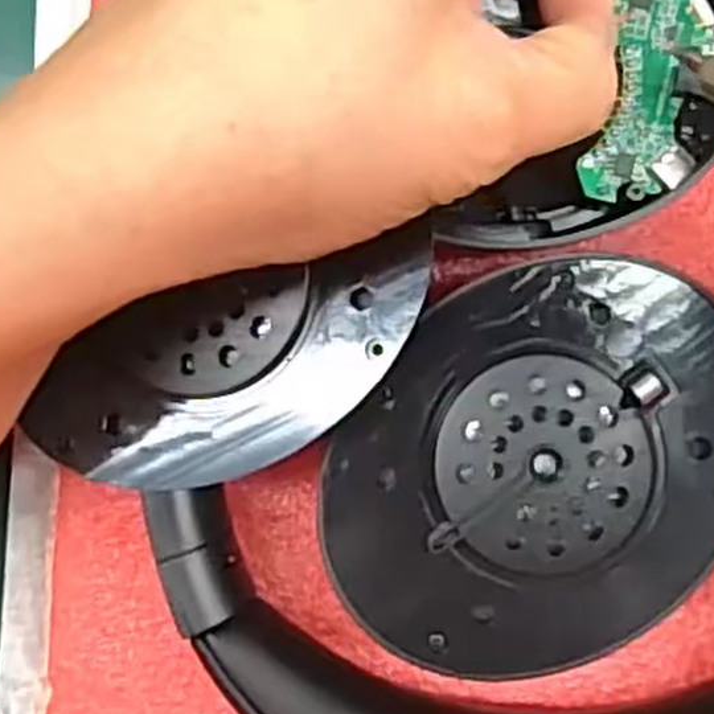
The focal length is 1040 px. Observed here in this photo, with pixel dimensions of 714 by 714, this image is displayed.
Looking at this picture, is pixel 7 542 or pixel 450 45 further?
pixel 7 542

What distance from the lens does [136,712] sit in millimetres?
236

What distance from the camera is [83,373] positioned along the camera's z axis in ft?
0.658

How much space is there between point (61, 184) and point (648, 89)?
12.2 centimetres

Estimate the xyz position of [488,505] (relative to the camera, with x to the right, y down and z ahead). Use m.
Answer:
(0.025, 0.028, 0.201)

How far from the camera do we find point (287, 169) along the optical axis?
15.0 centimetres

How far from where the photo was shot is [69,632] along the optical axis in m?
0.235

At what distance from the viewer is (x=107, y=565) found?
0.235 meters

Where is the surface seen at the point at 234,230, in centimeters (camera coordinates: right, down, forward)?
(-1.8, -1.9, 15.5)

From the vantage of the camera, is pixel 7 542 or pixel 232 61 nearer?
pixel 232 61

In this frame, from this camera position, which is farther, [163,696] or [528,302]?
[163,696]

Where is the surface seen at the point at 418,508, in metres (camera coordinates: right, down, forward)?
(0.012, 0.029, 0.206)

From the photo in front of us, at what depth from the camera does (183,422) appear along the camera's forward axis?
197mm

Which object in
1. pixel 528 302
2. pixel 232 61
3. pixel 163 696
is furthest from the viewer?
pixel 163 696

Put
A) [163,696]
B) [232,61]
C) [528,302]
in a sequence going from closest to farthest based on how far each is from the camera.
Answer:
1. [232,61]
2. [528,302]
3. [163,696]

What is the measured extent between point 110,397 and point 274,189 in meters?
0.068

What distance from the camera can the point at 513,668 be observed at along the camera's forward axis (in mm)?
206

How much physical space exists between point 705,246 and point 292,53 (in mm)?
120

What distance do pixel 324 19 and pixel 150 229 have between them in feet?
0.131

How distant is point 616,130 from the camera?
20.8 cm

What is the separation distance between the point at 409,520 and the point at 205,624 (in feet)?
0.144

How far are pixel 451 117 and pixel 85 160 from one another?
0.055 m

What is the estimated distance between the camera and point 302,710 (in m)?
0.209
